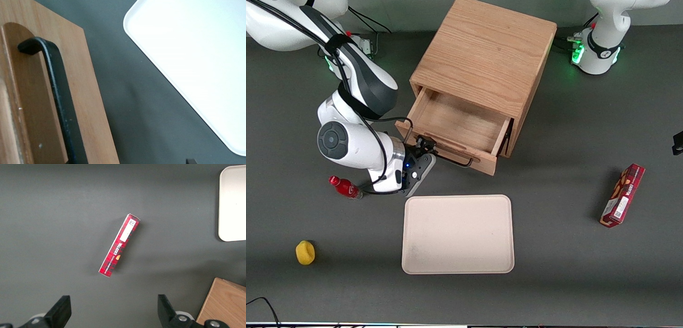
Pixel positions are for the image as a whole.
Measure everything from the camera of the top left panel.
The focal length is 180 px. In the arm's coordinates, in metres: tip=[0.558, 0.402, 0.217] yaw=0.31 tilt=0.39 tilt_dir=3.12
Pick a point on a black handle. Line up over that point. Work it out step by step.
Black handle: at (60, 104)
Spot straight below the gripper: (179, 124)
Offset right in the image ~ -0.036 m
Offset up in the image ~ 0.051 m
Image right, in the arm's axes = (cos(yaw), sin(yaw)) = (cos(0.31), sin(0.31)) = (0.952, 0.305)
Image up, in the arm's axes = (-sin(yaw), cos(yaw)) = (-0.305, 0.952)
Move = offset right * image right + offset up * image up = -0.036 * (0.952, 0.305) + 0.051 * (-0.305, 0.952) = (-0.050, 0.038) m
New position = tip + move = (0.558, 0.402) + (-0.050, 0.038) = (0.508, 0.440) m
Distance to move = sqrt((-0.050)**2 + 0.038**2) = 0.063 m
Lined up before the move (within 0.02 m)? 0.063 >= 0.02, so no
